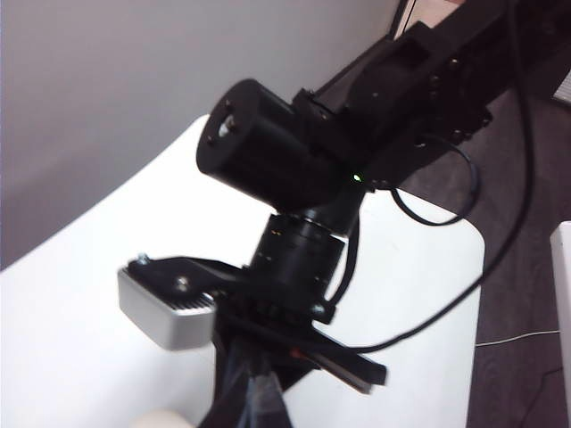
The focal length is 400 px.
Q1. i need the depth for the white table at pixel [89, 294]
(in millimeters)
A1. That's 380 millimeters.

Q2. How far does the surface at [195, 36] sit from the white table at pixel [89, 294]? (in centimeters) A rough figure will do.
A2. Roughly 87 centimeters.

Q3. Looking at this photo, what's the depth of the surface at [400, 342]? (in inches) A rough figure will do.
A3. Estimated at 16 inches.

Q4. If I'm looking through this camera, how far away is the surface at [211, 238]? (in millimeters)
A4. The camera is 465 millimeters from the surface at [211, 238].

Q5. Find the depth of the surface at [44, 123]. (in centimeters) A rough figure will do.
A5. About 78 centimeters.

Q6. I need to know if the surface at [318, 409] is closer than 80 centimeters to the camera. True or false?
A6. true

